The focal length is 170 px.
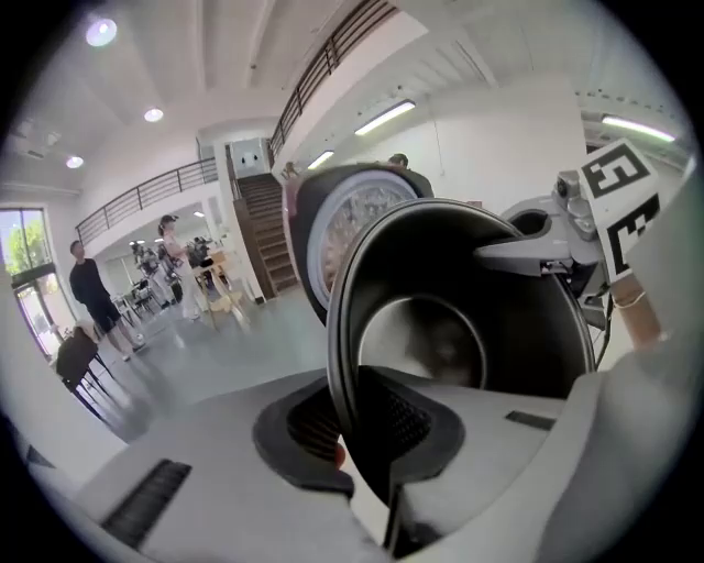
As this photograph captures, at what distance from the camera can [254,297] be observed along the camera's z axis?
200.9 centimetres

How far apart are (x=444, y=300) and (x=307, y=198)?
0.18 metres

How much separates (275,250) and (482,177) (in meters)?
3.31

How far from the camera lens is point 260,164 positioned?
4267mm

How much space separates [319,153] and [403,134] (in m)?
2.17

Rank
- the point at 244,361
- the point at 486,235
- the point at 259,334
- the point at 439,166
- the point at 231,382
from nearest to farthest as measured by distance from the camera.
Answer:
the point at 486,235
the point at 231,382
the point at 244,361
the point at 259,334
the point at 439,166

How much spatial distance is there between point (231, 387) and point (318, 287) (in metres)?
1.47

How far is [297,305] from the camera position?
1915 mm

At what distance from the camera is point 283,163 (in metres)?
3.48

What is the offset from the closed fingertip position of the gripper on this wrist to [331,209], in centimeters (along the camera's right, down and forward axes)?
(-3.4, -14.1, 7.7)

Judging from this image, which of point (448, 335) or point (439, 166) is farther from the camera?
point (439, 166)

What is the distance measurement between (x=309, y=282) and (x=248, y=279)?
6.997 feet

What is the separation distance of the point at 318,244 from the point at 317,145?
13.376 ft

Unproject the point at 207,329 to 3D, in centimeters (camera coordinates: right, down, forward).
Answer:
(-182.4, 58.5, 163.5)

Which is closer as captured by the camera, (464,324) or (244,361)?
(464,324)

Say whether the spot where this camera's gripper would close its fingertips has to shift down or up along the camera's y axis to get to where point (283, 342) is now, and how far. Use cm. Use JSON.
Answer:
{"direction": "down", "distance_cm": 50.0}

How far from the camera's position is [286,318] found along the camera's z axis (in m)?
1.72

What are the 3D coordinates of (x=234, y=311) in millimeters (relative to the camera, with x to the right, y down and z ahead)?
(-1552, 383, 1887)

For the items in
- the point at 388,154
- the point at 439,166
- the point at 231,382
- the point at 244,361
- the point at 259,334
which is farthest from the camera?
the point at 388,154

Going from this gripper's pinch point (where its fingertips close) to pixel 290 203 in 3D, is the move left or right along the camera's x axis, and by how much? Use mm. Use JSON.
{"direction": "left", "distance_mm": 69}

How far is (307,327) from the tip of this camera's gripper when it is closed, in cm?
157.7

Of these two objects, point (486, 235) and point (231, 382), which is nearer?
point (486, 235)

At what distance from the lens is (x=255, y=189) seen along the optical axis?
385.0cm

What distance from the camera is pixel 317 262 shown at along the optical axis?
0.20m

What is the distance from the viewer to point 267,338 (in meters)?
1.48

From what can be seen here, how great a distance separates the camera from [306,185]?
14.9 centimetres

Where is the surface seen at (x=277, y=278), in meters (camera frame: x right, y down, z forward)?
(-1.123, -0.058, 2.337)
